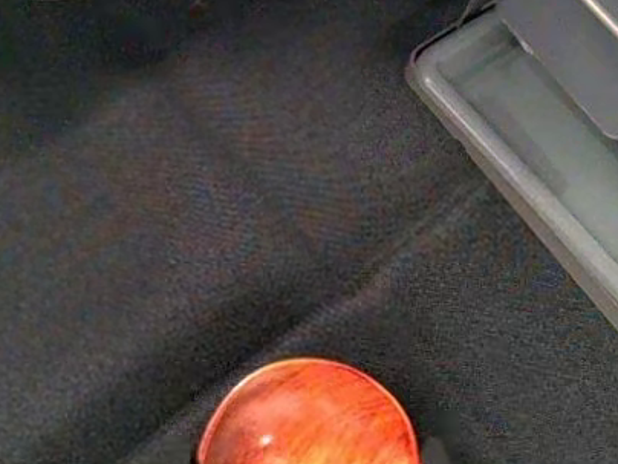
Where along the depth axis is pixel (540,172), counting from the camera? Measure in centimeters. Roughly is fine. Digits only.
22
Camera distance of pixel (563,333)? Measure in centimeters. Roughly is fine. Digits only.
21
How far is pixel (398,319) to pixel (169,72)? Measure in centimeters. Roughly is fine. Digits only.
13
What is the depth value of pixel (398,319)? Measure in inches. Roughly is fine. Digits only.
8
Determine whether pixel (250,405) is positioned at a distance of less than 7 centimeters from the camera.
Nope
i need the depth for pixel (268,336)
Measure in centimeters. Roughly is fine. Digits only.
20
